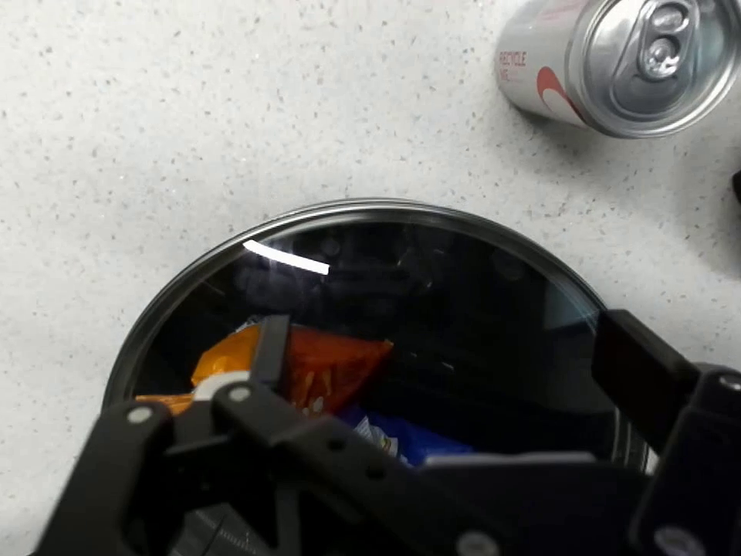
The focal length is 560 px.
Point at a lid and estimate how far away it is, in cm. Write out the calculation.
Position in the image: (657, 60)
Opposite edges: (570, 68), (739, 68)
Size in pixels = 739 − 570 = 169 px
Physical size ≈ 5.4 cm
Depth = focal length × physical size ÷ size in pixels = 560 × 5.4 ÷ 169 = 17.9 cm
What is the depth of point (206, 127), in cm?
29.3
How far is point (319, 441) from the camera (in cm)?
9.2
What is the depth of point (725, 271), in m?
0.32
